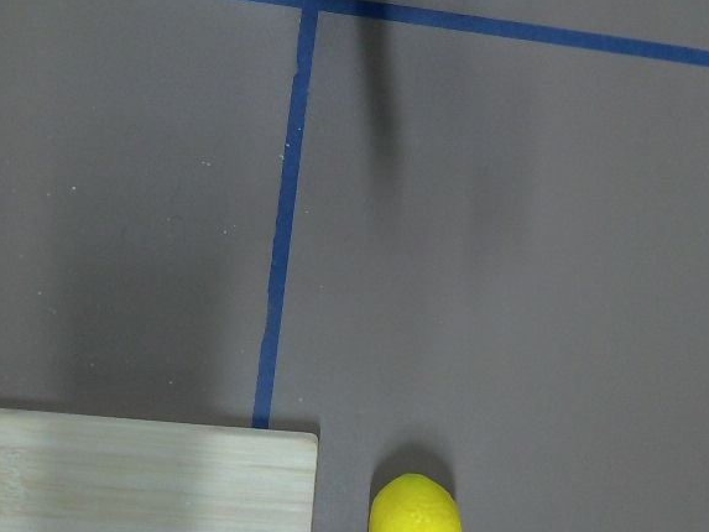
From the lens, point (x=594, y=505) is about 35.3 cm away.
The estimated distance from point (x=507, y=38) to point (x=594, y=505) is 29.3 cm.
Looking through the camera, point (x=306, y=342) is about 34.4 cm away.
The distance between the lens and point (x=707, y=389) is 35.7 cm.
